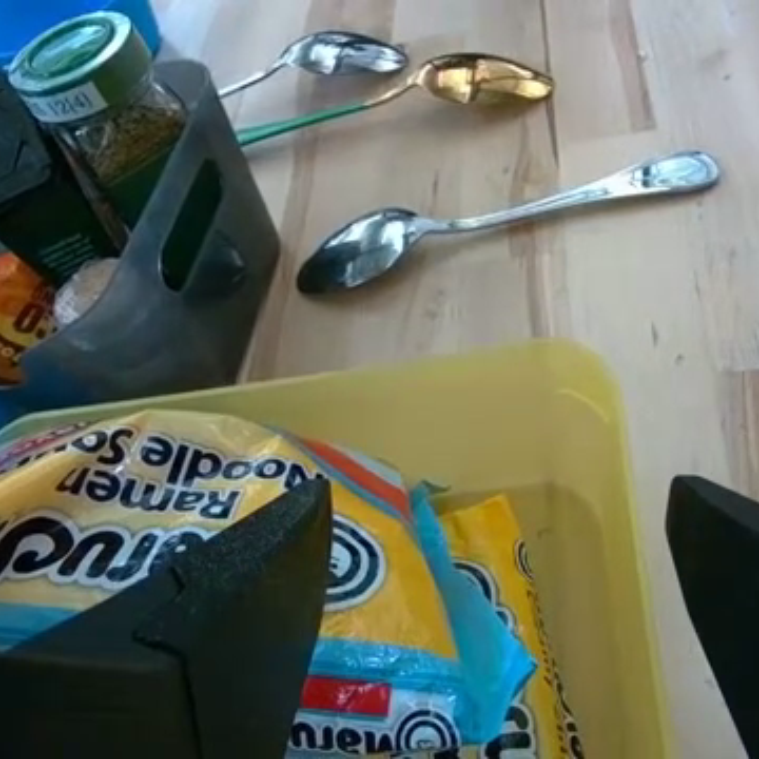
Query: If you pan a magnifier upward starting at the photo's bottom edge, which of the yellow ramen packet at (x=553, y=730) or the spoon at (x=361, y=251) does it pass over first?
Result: The yellow ramen packet
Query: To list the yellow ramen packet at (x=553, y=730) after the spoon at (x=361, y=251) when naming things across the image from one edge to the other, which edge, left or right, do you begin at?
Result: Left
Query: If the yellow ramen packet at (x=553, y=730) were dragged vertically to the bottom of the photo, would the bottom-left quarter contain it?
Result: No
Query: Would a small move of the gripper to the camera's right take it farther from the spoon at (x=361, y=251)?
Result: Yes
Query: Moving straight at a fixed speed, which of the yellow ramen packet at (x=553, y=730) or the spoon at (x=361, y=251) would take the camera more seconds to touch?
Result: The spoon
